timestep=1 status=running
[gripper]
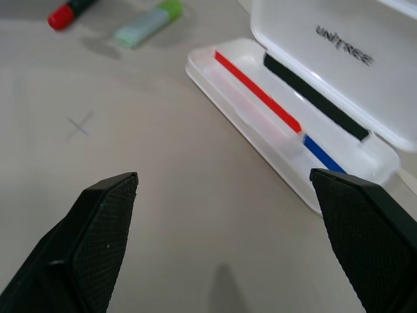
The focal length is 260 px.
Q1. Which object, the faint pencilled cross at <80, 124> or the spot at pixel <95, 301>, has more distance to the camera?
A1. the faint pencilled cross at <80, 124>

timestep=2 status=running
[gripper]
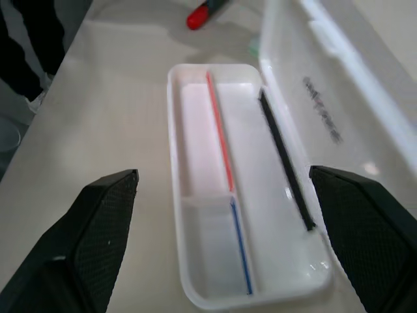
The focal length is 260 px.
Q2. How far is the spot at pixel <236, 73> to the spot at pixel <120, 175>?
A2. 19.1cm

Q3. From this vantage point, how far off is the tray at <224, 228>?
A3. 16.7cm

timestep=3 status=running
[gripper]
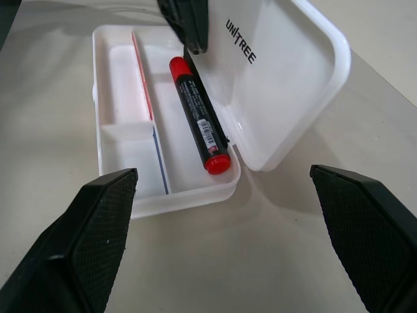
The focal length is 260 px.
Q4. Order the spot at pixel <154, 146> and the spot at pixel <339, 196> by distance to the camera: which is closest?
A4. the spot at pixel <339, 196>

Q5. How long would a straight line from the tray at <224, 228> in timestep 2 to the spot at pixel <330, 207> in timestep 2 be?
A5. 9.1cm

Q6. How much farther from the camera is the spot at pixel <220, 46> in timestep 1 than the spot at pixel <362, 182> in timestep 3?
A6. 21.3cm

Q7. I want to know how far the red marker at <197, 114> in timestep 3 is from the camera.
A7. 18.6cm

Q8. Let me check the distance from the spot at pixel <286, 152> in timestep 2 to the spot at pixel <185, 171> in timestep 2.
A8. 8.0cm

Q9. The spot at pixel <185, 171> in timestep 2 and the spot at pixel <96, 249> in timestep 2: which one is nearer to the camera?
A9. the spot at pixel <96, 249> in timestep 2

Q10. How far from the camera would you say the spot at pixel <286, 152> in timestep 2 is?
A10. 20.0cm

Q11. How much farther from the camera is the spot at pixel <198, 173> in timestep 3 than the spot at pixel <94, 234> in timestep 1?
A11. 11.3cm

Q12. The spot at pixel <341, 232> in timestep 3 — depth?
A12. 8.1cm

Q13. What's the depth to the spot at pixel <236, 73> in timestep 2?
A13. 25.2cm

